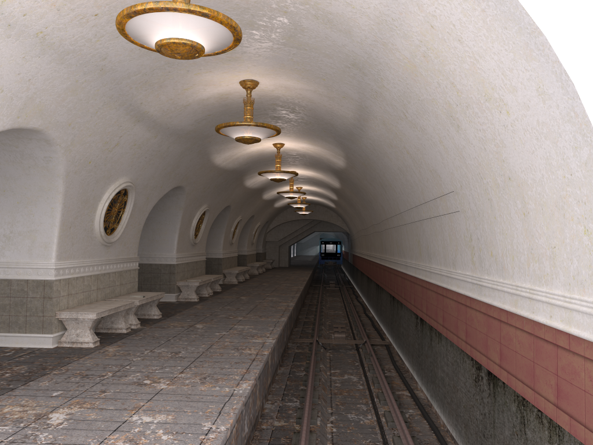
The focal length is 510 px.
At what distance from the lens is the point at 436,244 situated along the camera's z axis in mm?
7573

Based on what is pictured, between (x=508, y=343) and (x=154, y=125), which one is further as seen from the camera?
(x=154, y=125)

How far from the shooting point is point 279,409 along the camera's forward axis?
7938 mm

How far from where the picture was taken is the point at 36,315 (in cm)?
742

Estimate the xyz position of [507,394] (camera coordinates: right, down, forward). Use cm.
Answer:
(203, 166, 496)

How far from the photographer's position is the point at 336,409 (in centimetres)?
835

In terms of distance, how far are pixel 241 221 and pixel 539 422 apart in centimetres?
1778

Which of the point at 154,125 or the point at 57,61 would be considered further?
the point at 154,125

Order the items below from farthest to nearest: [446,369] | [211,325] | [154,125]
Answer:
1. [211,325]
2. [154,125]
3. [446,369]

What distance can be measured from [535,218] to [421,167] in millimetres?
3138

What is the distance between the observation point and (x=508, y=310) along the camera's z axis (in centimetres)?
456

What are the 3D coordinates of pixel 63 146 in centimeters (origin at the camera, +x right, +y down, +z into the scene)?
(-305, -100, 673)

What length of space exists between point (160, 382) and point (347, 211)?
18282mm

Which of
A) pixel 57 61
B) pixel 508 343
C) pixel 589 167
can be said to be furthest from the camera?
pixel 57 61

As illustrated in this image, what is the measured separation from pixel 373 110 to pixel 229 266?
48.1 ft

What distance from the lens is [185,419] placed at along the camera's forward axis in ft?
14.7

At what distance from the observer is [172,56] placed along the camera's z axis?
421 cm

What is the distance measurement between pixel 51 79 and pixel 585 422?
580cm

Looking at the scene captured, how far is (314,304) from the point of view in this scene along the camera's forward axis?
2187 cm

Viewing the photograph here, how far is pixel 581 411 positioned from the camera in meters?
3.32

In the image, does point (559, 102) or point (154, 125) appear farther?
point (154, 125)

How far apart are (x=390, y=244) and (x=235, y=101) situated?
6.01 metres

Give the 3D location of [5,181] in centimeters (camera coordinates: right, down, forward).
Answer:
(-408, -57, 721)
